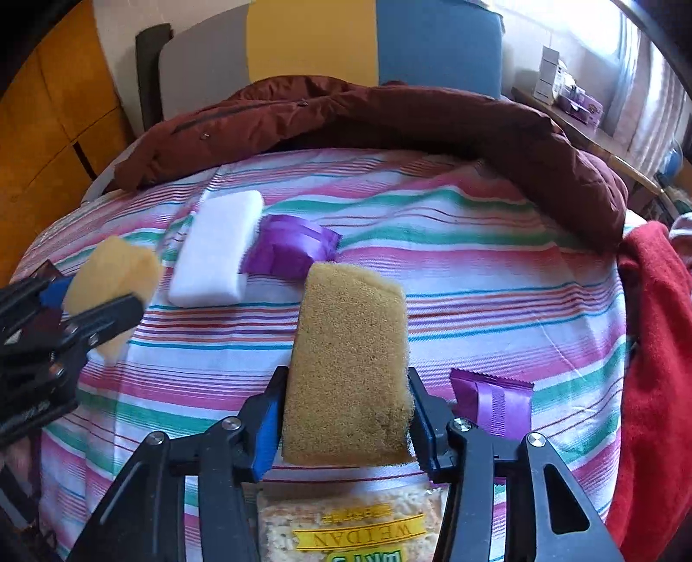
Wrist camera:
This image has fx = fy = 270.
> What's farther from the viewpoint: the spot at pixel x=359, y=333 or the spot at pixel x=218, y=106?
The spot at pixel x=218, y=106.
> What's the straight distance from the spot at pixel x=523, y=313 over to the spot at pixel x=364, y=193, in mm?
About 164 mm.
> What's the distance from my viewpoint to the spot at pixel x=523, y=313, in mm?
About 159 mm.
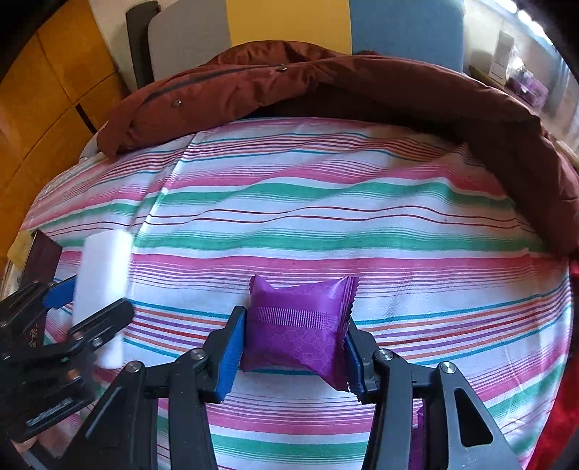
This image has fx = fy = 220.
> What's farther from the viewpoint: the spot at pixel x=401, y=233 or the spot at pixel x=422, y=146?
The spot at pixel x=422, y=146.
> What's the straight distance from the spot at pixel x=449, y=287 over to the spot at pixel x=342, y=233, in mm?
About 84 mm.
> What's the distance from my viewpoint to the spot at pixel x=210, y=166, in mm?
About 188 mm.
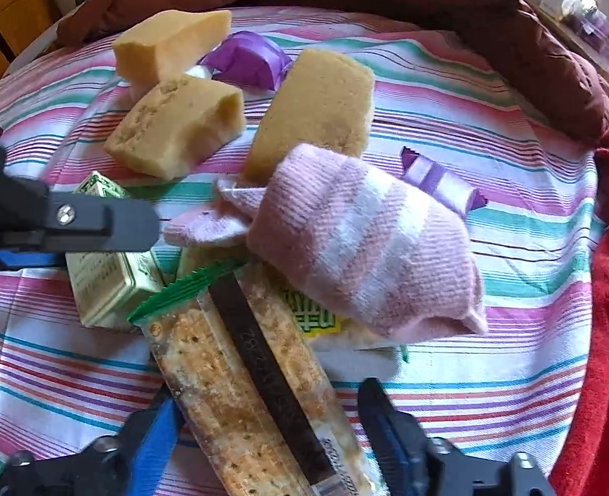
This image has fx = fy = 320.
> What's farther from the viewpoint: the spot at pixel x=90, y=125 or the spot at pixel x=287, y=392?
The spot at pixel x=90, y=125.
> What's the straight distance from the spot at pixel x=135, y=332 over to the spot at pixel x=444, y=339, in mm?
About 143 mm.
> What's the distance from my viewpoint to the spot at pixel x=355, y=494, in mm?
About 83 mm.
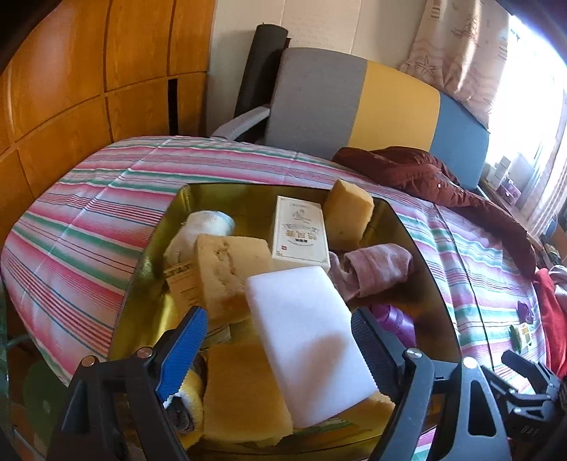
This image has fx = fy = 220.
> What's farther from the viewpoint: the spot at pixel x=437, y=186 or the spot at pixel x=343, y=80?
The spot at pixel x=343, y=80.
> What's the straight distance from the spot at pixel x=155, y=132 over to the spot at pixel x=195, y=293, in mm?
About 992 mm.
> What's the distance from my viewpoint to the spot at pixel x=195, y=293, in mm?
About 156 mm.
